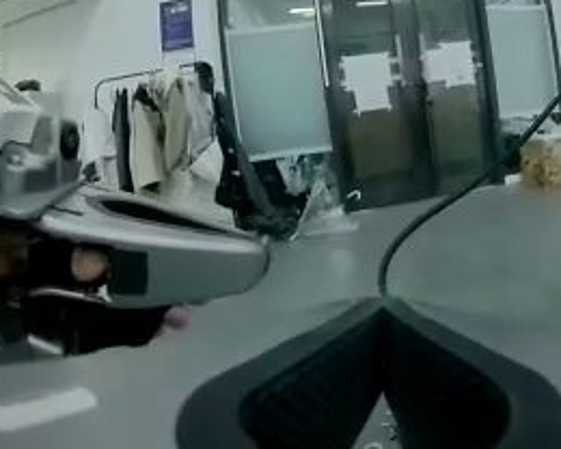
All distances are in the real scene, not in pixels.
How far is the point at (484, 160) to the point at (512, 39)? Answer: about 1.09 meters
What's the camera's distance to the point at (512, 39)? Answer: about 1.89 meters
Need depth of the point at (546, 44) from the camera. Answer: about 1.82 meters
Estimate the camera's range to the point at (525, 24). Answer: about 1.82 meters
For this image, determine the depth of the point at (484, 160). Answer: about 2.32 meters
